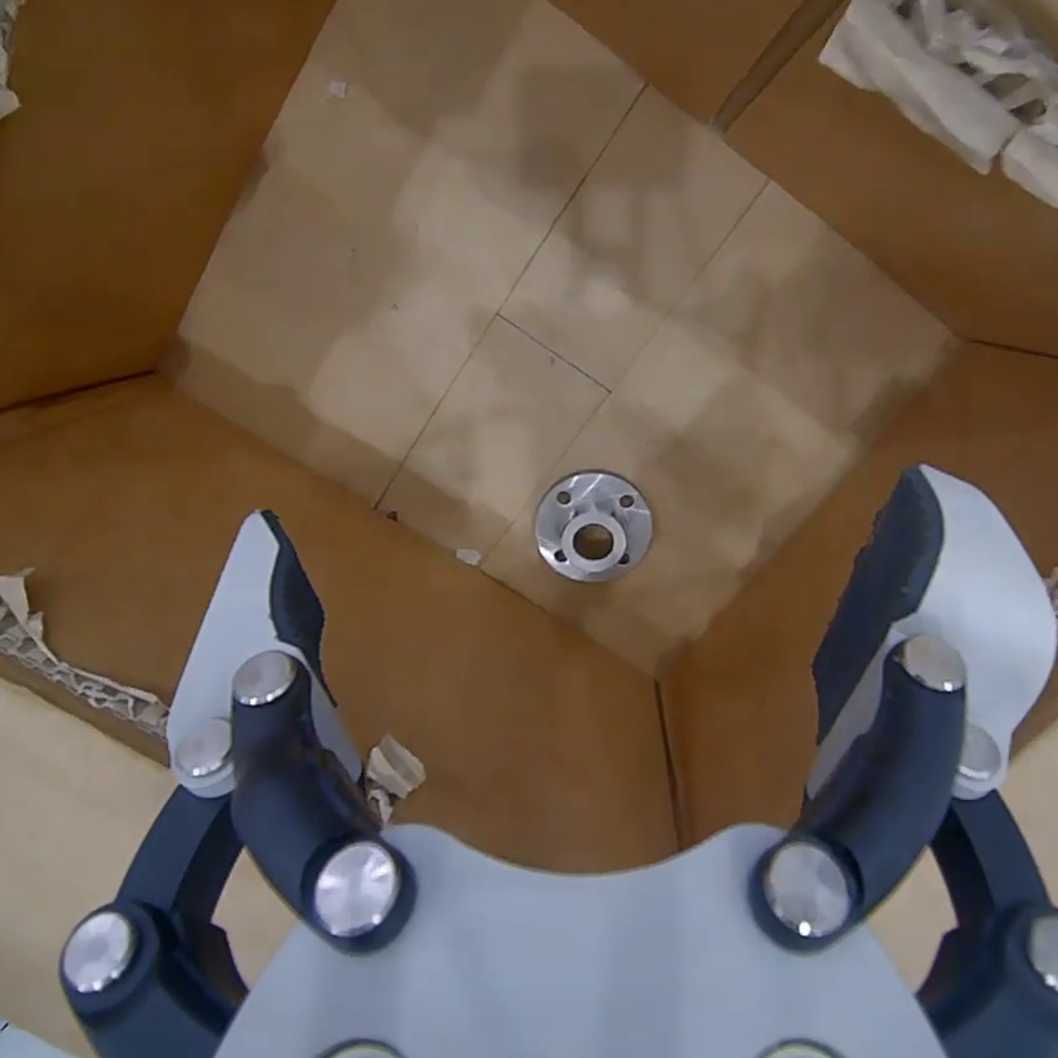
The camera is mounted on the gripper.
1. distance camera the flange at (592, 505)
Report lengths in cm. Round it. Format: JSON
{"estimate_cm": 29}
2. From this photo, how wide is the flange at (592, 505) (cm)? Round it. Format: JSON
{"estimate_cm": 6}
